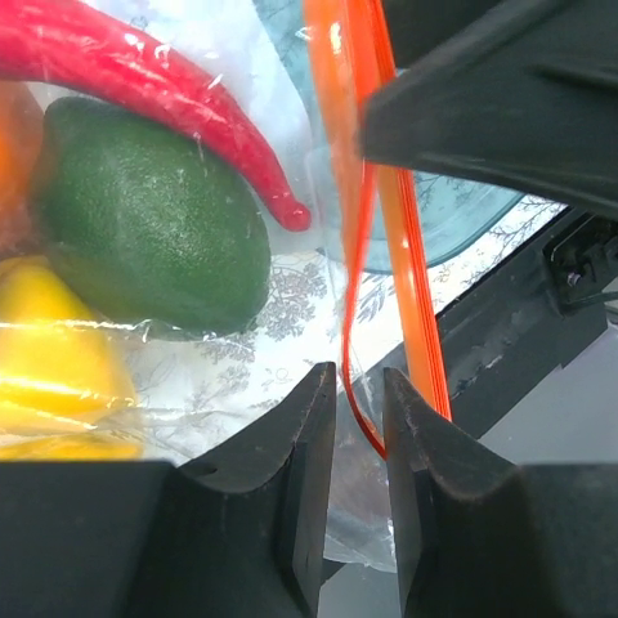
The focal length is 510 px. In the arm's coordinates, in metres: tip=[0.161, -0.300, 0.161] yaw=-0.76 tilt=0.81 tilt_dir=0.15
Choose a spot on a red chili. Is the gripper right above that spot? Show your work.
Red chili: at (67, 44)
Where the gripper would land: (214, 286)
Gap right in the picture ≈ -0.061 m
Gap up in the picture ≈ 0.090 m
Picture right, in the arm's axes = (cos(yaw), sin(yaw)) = (cos(-0.76), sin(-0.76)) = (0.725, -0.689)
Picture up, in the arm's axes = (-sin(yaw), cos(yaw)) = (0.689, 0.725)
Move = gap right × picture right + gap up × picture up = -0.061 × (0.725, -0.689) + 0.090 × (0.689, 0.725) = (0.018, 0.107) m
New position = tip + move = (0.161, -0.300) + (0.018, 0.107) = (0.179, -0.193) m
Length of the move = √(0.018² + 0.107²) = 0.109 m
Lined up (within 0.02 m)? 0.109 ≥ 0.02, so no
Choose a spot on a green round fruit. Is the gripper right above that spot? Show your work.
Green round fruit: at (153, 231)
Where the gripper would land: (214, 286)
Gap right in the picture ≈ -0.044 m
Gap up in the picture ≈ 0.041 m
Picture right, in the arm's axes = (cos(yaw), sin(yaw)) = (cos(-0.76), sin(-0.76)) = (0.725, -0.689)
Picture up, in the arm's axes = (-sin(yaw), cos(yaw)) = (0.689, 0.725)
Move = gap right × picture right + gap up × picture up = -0.044 × (0.725, -0.689) + 0.041 × (0.689, 0.725) = (-0.004, 0.060) m
New position = tip + move = (0.161, -0.300) + (-0.004, 0.060) = (0.157, -0.240) m
Length of the move = √((-0.004)² + 0.060²) = 0.060 m
Lined up (within 0.02 m)? 0.060 ≥ 0.02, so no
